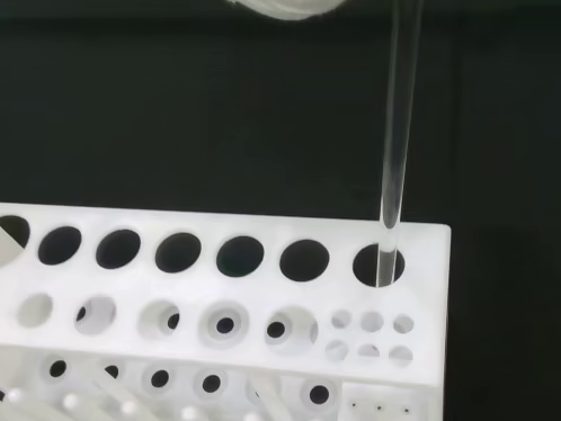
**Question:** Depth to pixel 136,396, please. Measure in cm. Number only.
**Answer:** 36.1

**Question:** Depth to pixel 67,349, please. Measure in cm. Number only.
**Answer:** 29.2

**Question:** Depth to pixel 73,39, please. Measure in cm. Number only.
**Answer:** 53.1

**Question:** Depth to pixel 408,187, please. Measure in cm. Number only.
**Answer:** 40.9

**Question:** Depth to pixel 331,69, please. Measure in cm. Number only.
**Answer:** 47.0

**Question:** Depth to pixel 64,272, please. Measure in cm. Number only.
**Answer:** 31.1

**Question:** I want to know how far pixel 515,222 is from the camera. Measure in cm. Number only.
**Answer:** 38.4

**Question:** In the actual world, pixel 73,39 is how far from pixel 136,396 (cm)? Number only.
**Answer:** 29.4

